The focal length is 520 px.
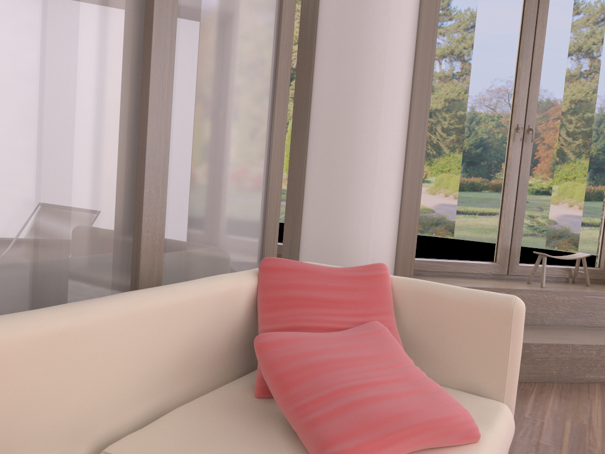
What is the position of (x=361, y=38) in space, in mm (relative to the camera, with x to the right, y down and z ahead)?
(365, -1157, 3222)

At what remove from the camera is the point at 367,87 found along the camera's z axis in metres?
3.22

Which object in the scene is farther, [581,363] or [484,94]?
[484,94]

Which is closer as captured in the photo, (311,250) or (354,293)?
(354,293)

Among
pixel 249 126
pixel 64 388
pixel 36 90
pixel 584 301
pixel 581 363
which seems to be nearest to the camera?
pixel 64 388

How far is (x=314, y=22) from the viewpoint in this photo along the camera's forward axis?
3350 millimetres

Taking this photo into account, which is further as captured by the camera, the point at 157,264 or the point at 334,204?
the point at 334,204

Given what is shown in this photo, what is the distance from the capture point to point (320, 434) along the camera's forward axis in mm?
1183

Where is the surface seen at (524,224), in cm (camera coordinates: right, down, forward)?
(163, -2, 384)

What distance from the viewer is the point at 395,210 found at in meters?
3.25

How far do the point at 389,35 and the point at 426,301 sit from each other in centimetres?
193

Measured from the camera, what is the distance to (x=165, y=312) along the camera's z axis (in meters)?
1.38

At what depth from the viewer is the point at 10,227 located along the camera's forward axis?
51.4 inches

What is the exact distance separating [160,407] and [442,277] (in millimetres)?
2666

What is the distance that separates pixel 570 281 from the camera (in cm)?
397

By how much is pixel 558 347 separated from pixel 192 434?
2565 millimetres

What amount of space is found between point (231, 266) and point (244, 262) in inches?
3.4

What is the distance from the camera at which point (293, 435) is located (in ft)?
4.28

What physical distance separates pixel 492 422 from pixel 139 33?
5.06 ft

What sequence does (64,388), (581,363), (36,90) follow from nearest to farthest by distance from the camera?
(64,388) < (36,90) < (581,363)

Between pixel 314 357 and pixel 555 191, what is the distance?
10.2ft

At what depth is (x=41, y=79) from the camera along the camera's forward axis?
1.34m

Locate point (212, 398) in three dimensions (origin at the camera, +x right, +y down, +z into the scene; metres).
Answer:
(-0.25, 0.48, 1.48)
